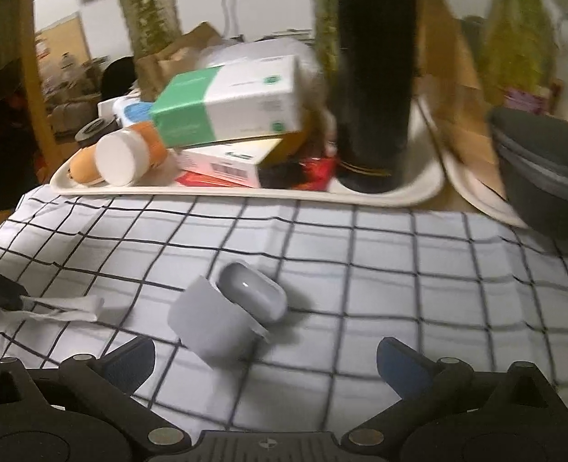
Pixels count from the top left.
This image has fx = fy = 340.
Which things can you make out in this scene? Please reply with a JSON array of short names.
["open earbud-style case", "checked cloth", "trays", "cartons", "bottle with a white lid", "dark cylinder", "dark container", "gripper fingers"]
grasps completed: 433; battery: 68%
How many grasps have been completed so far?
So far, 433 grasps have been completed.
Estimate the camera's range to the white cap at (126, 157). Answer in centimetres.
around 29.1 cm
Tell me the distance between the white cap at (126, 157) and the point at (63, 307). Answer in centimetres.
around 14.9 cm
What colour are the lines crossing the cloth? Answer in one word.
Black
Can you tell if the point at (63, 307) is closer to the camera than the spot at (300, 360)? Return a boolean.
false
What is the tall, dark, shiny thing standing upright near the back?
It is a dark cylinder that looks like a bottle or flask.
